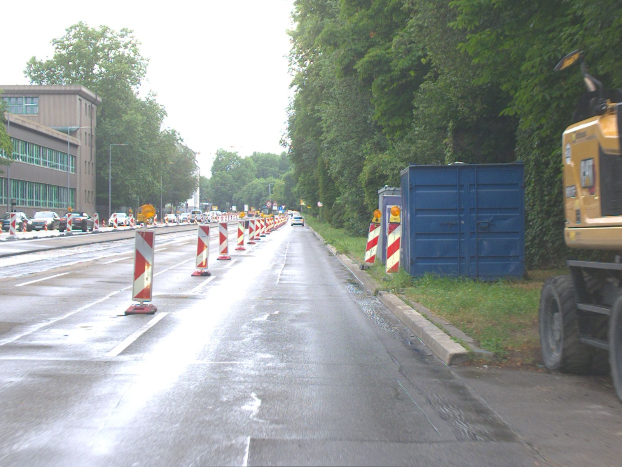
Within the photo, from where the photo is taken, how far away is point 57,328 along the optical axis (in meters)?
17.6

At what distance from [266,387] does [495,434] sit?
2973 millimetres

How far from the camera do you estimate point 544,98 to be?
24685mm

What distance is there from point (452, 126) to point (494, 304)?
834 inches

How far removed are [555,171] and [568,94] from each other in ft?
24.5

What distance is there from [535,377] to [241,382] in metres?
2.98

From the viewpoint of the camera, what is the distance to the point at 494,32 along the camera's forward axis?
31.1m

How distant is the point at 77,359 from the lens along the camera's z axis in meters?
13.9

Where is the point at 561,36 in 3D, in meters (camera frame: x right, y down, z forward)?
(4.67, -3.64, 24.89)

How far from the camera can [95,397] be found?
1114cm

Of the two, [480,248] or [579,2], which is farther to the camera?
[480,248]

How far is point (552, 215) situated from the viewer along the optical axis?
3290 cm

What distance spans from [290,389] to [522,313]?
7.35 metres

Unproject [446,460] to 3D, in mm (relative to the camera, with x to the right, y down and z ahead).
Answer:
(875, 1456, 8631)

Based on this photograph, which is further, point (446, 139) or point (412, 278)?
point (446, 139)

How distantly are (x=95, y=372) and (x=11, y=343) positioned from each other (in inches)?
123

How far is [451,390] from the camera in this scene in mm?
12172

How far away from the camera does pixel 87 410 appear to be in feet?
34.3

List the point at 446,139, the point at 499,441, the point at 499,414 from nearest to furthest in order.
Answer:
the point at 499,441
the point at 499,414
the point at 446,139

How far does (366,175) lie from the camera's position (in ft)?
237

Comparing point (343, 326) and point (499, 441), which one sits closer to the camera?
point (499, 441)

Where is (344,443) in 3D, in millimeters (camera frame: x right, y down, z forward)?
(235, 1444, 9250)

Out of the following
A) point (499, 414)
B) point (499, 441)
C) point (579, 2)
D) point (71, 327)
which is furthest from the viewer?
point (579, 2)
